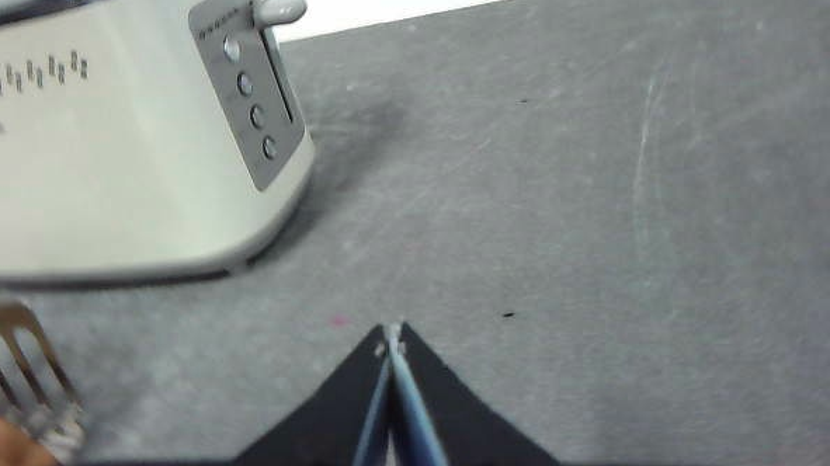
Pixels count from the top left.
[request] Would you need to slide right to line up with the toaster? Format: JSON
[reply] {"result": false}
